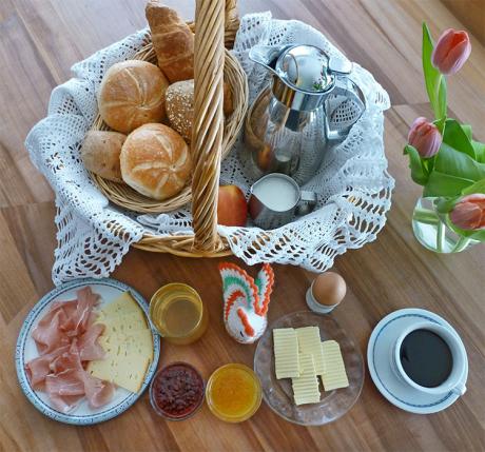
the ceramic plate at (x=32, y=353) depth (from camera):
97 cm
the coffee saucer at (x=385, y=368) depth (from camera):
97 cm
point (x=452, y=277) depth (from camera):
104 cm
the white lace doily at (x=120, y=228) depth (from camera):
96 cm
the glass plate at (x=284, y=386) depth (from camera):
97 cm
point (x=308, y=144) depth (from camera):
105 cm
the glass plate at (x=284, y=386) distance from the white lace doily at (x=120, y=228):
31 cm
